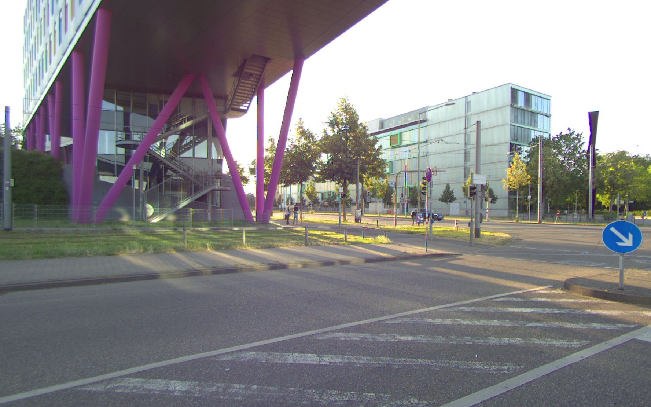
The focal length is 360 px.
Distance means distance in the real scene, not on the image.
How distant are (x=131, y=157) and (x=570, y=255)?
28.1 meters

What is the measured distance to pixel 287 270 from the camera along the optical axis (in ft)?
31.0

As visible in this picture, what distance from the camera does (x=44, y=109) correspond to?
39.9 metres

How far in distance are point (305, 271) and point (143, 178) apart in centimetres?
3269

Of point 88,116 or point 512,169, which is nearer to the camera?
point 88,116

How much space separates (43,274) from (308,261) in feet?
20.8

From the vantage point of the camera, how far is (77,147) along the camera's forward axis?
25667 millimetres

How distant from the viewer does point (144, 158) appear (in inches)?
1335

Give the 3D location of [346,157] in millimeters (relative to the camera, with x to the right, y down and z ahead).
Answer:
(2229, -4631, 37786)

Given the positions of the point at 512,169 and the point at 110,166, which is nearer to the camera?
the point at 110,166

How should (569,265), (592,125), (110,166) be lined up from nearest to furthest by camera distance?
(569,265) < (110,166) < (592,125)

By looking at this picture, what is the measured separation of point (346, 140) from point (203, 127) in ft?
51.8

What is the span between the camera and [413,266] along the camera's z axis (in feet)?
33.7

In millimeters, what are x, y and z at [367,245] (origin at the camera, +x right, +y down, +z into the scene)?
(1700, 1638, 14538)

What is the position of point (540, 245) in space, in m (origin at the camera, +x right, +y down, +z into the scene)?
(9.87, 1.86, 16.56)

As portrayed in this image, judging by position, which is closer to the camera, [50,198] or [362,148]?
[50,198]

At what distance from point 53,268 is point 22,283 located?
135 cm

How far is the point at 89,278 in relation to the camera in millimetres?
7728

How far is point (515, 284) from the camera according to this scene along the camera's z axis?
7565 millimetres

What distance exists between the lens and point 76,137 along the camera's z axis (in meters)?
25.6

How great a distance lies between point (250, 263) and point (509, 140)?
253 ft

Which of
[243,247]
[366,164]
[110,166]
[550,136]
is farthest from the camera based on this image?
[550,136]

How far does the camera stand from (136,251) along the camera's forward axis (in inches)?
442
